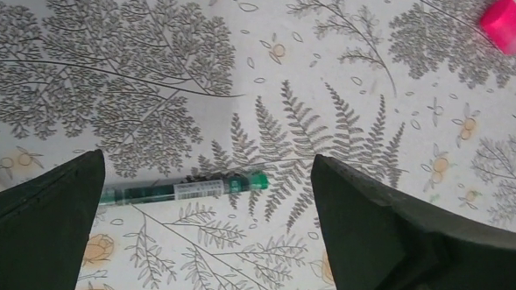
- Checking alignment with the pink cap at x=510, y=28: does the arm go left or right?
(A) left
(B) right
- (B) right
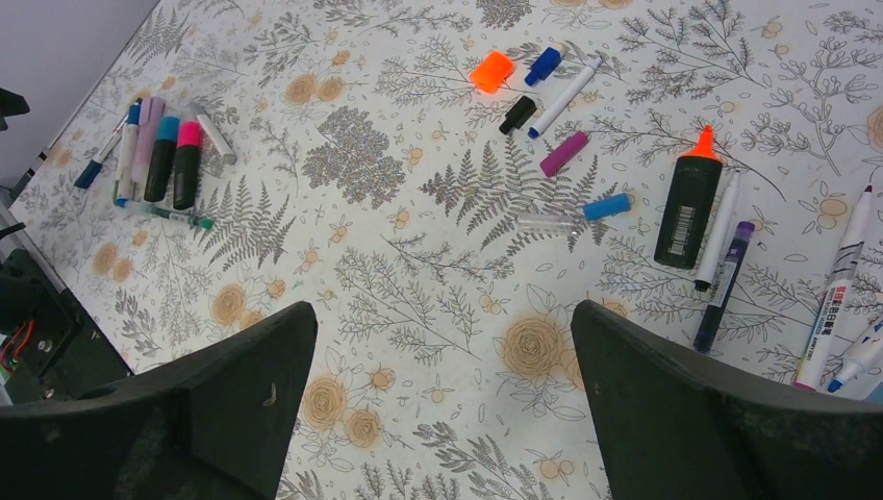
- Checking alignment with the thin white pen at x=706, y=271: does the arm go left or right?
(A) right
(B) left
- (A) right
